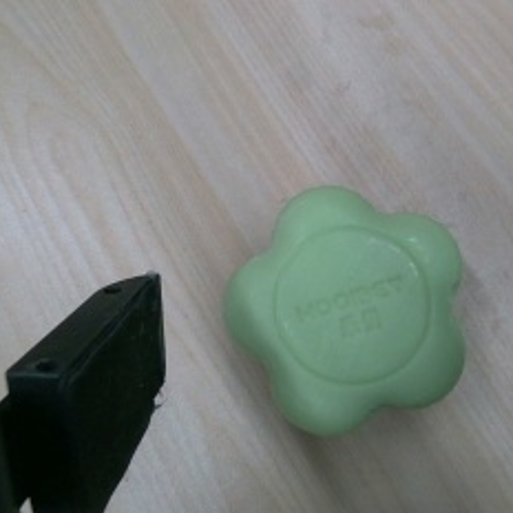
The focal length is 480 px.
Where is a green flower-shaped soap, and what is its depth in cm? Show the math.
Pixel: (339, 299)
Endpoints: (237, 341), (461, 266)
Size in the image = sqrt((461 - 237)**2 + (341 - 266)**2) = 236 px
Physical size ~ 6.1 cm
Depth = focal length * physical size / size in the image = 480 * 6.1 / 236 = 12.4 cm
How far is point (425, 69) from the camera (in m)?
0.166
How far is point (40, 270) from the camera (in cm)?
15.6
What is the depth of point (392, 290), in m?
0.119
